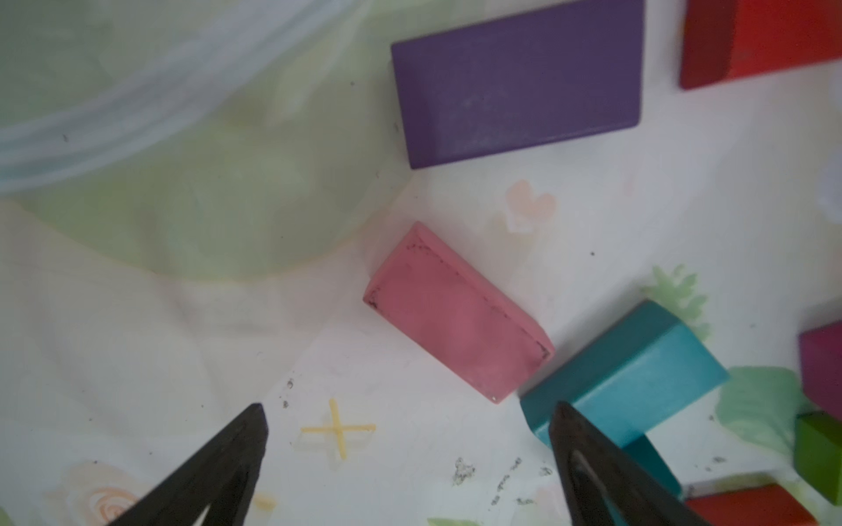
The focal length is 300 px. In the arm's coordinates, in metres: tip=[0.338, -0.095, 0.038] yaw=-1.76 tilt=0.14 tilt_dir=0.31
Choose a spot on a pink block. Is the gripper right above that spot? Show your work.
Pink block: pixel (428, 291)
Spot straight below the gripper: (416, 363)
Error right in the image ≈ 0.005 m
Error up in the image ≈ 0.038 m
Image right, in the arm's axes = (cos(yaw), sin(yaw)) = (cos(-1.76), sin(-1.76)) = (-0.188, -0.982)
Image up, in the arm's axes = (-sin(yaw), cos(yaw)) = (0.982, -0.188)
Move = error right × image right + error up × image up = 0.005 × (-0.188, -0.982) + 0.038 × (0.982, -0.188) = (0.036, -0.012) m
Goal = tip + move = (0.338, -0.095) + (0.036, -0.012) = (0.374, -0.107) m
Length of the move = √(0.036² + (-0.012)²) = 0.038 m
Lined up (within 0.02 m)? 0.038 ≥ 0.02, so no
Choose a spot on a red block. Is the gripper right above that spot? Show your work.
Red block: pixel (743, 37)
Spot straight below the gripper: (416, 363)
Error right in the image ≈ 0.078 m
Error up in the image ≈ 0.100 m
Image right, in the arm's axes = (cos(yaw), sin(yaw)) = (cos(-1.76), sin(-1.76)) = (-0.188, -0.982)
Image up, in the arm's axes = (-sin(yaw), cos(yaw)) = (0.982, -0.188)
Move = error right × image right + error up × image up = 0.078 × (-0.188, -0.982) + 0.100 × (0.982, -0.188) = (0.084, -0.095) m
Goal = tip + move = (0.338, -0.095) + (0.084, -0.095) = (0.422, -0.190) m
Length of the move = √(0.084² + (-0.095)²) = 0.127 m
Lined up (within 0.02 m)? 0.127 ≥ 0.02, so no
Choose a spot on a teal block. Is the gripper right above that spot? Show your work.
Teal block: pixel (647, 367)
Spot straight below the gripper: (416, 363)
Error right in the image ≈ 0.078 m
Error up in the image ≈ 0.013 m
Image right, in the arm's axes = (cos(yaw), sin(yaw)) = (cos(-1.76), sin(-1.76)) = (-0.188, -0.982)
Image up, in the arm's axes = (-sin(yaw), cos(yaw)) = (0.982, -0.188)
Move = error right × image right + error up × image up = 0.078 × (-0.188, -0.982) + 0.013 × (0.982, -0.188) = (-0.002, -0.079) m
Goal = tip + move = (0.338, -0.095) + (-0.002, -0.079) = (0.336, -0.174) m
Length of the move = √((-0.002)² + (-0.079)²) = 0.079 m
Lined up (within 0.02 m)? 0.079 ≥ 0.02, so no
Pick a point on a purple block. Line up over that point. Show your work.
Purple block: pixel (530, 79)
Spot straight below the gripper: (416, 363)
Error right in the image ≈ 0.031 m
Error up in the image ≈ 0.093 m
Image right, in the arm's axes = (cos(yaw), sin(yaw)) = (cos(-1.76), sin(-1.76)) = (-0.188, -0.982)
Image up, in the arm's axes = (-sin(yaw), cos(yaw)) = (0.982, -0.188)
Move = error right × image right + error up × image up = 0.031 × (-0.188, -0.982) + 0.093 × (0.982, -0.188) = (0.085, -0.048) m
Goal = tip + move = (0.338, -0.095) + (0.085, -0.048) = (0.423, -0.143) m
Length of the move = √(0.085² + (-0.048)²) = 0.098 m
Lined up before moving (within 0.02 m)? 0.098 ≥ 0.02, so no
